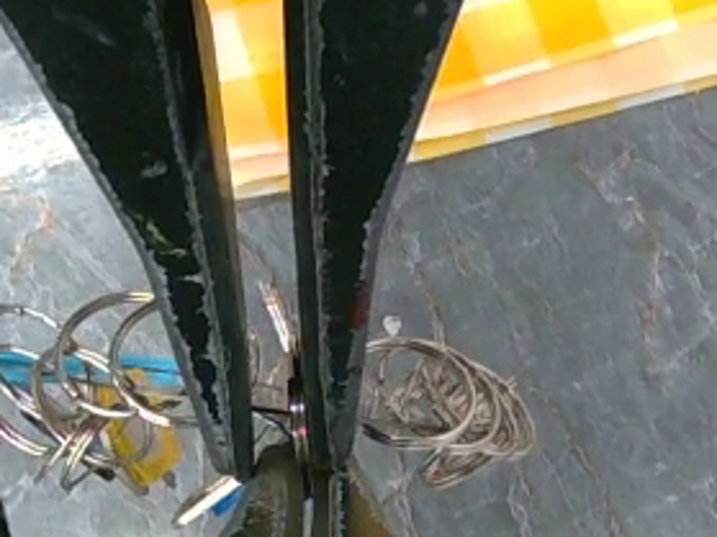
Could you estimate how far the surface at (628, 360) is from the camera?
0.373 meters.
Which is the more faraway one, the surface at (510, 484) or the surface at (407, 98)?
The surface at (510, 484).
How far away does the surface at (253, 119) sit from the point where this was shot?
0.360 meters.
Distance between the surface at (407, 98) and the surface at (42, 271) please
0.284 meters.
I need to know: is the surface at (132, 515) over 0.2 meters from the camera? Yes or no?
Yes.
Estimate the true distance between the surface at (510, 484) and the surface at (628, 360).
0.063 meters.
